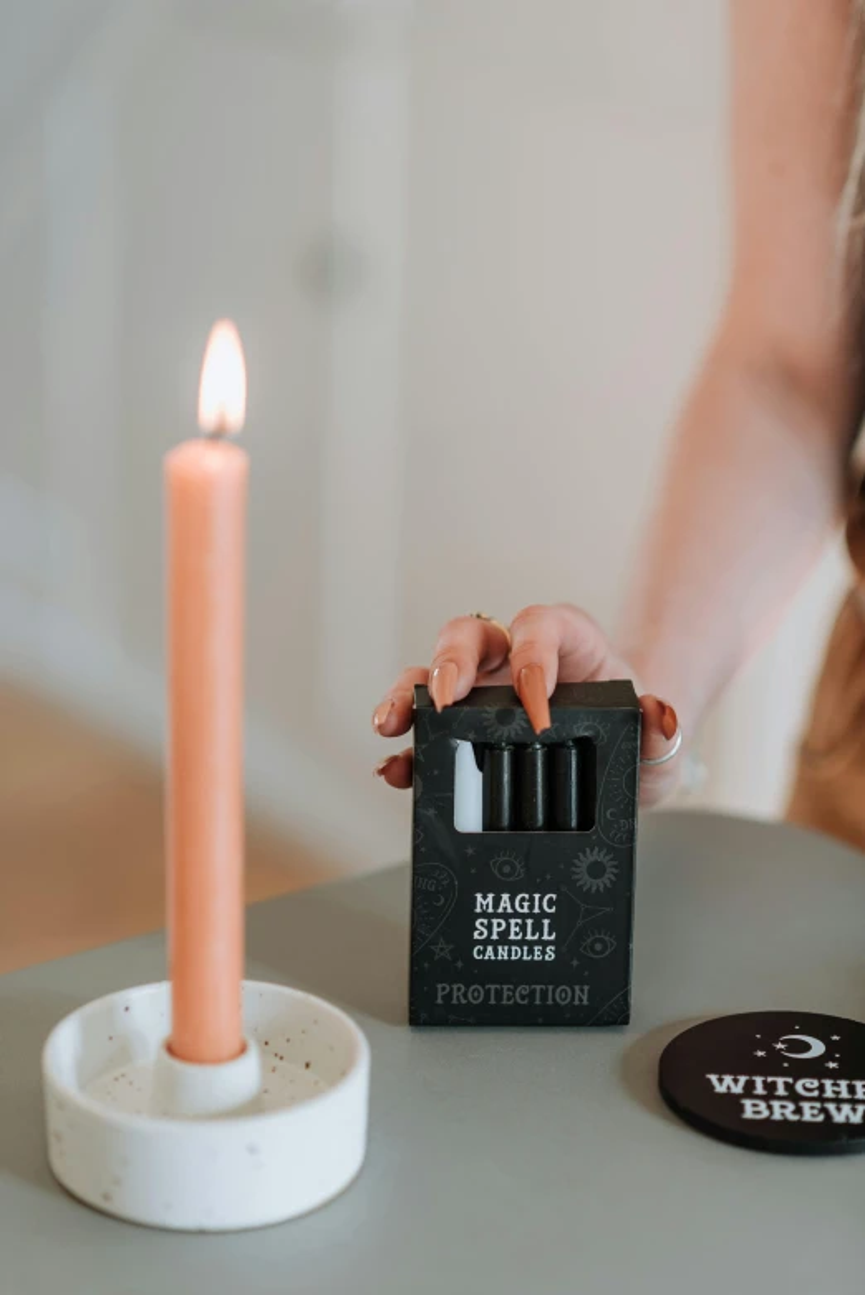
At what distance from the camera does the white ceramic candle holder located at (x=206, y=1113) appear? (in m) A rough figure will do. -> Depth: 0.62 metres.
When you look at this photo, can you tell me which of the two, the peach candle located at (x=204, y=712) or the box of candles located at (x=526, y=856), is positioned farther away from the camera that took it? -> The box of candles is the farther one.
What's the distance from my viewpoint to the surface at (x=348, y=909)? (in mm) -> 851 millimetres.
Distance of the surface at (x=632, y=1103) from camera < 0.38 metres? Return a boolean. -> false
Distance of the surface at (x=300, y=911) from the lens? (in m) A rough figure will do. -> 0.85 metres from the camera.
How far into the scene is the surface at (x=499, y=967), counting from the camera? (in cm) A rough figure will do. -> 74 centimetres from the camera.
